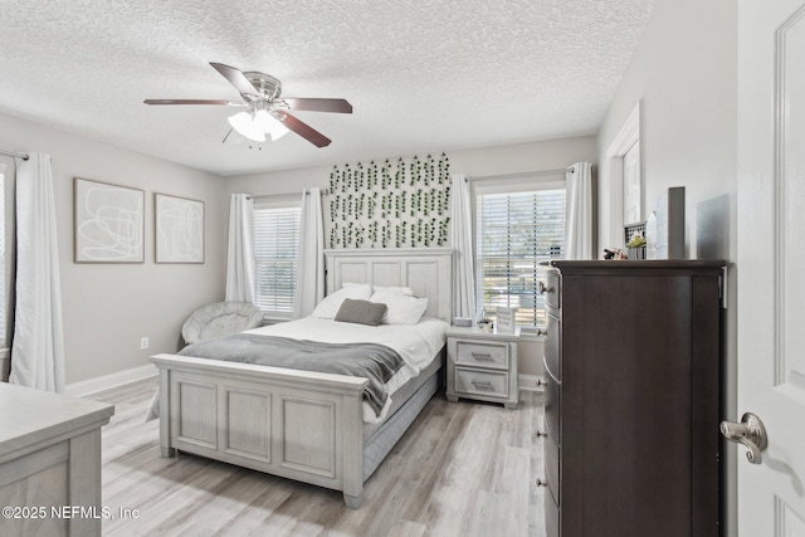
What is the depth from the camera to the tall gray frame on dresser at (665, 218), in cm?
130.3
